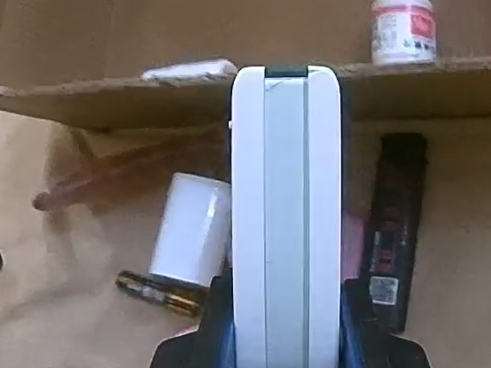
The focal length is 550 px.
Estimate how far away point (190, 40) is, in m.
0.281
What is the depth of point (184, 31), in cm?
28.4
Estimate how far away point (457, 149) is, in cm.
21.3
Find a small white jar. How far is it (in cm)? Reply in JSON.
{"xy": [403, 28], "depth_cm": 21.2}
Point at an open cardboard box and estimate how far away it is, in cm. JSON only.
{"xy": [472, 75], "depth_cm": 13.6}
